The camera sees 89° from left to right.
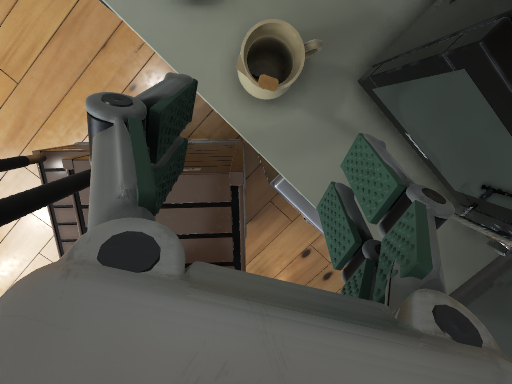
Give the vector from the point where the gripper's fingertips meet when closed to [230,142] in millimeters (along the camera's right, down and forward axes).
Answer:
(-120, -210, 1062)

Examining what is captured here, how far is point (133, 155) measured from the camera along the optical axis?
5.9 cm

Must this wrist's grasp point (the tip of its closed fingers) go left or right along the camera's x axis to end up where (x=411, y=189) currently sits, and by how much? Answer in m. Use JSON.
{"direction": "right", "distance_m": 0.049}

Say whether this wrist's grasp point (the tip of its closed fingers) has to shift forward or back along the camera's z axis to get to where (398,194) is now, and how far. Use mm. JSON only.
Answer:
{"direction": "back", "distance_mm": 33}

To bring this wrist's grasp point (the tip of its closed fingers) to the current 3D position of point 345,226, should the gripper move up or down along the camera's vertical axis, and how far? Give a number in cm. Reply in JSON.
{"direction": "down", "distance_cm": 3.0}

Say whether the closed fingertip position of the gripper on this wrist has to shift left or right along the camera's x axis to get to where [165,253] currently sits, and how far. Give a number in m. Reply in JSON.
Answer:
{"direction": "left", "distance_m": 0.018}

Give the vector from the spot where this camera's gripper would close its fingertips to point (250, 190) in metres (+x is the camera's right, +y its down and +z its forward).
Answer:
(-0.035, 0.006, 1.314)

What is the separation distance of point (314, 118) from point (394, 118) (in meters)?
0.136

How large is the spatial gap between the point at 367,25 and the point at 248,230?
1.194 m

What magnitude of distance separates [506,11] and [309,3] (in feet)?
0.963

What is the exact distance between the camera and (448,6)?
1.174ft

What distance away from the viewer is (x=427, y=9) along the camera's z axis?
44.8 centimetres

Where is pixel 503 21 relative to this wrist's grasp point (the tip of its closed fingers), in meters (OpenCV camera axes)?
(0.201, -0.127, 0.089)

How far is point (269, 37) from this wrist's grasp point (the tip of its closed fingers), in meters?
0.362

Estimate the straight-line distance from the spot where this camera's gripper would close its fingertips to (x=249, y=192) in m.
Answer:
1.317

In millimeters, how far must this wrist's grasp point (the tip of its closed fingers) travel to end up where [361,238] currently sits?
56

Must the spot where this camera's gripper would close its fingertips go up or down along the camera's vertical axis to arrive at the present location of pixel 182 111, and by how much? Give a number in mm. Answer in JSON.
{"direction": "up", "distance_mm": 19}

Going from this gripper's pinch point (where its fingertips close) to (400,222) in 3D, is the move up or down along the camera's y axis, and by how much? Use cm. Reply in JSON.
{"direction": "down", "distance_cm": 2.4}

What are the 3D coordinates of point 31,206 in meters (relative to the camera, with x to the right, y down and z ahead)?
(-0.360, 0.023, 0.422)

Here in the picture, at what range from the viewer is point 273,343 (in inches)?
1.27
